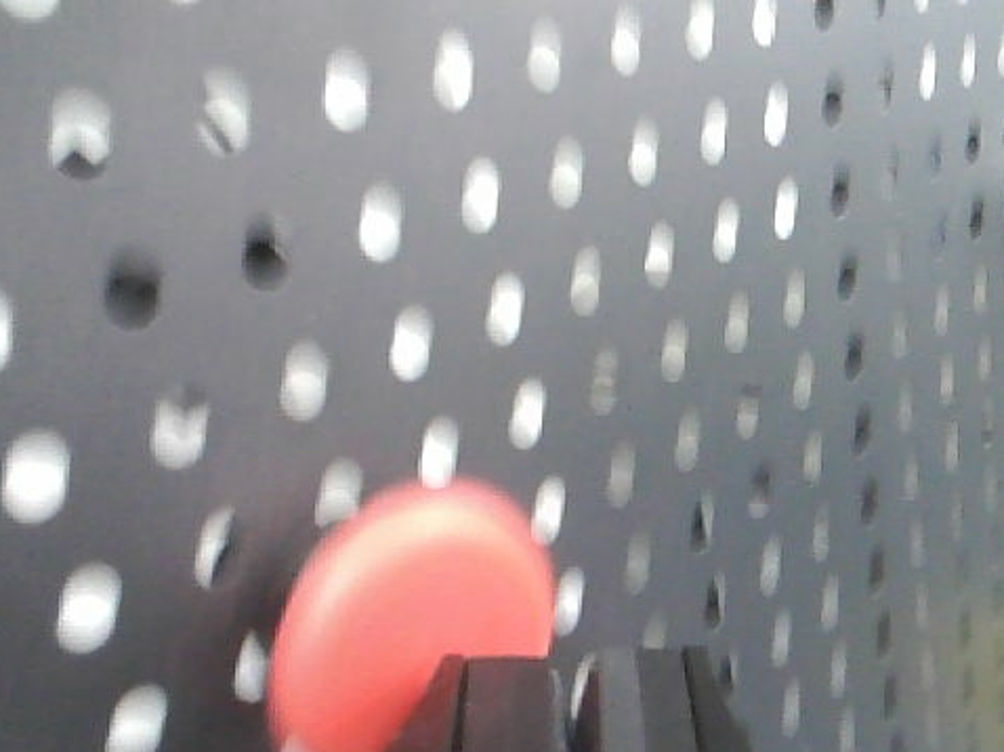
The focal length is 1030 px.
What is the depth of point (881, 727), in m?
0.224
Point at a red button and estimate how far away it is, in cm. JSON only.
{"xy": [433, 576], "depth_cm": 12.4}
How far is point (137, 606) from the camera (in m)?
0.125
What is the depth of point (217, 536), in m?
0.130
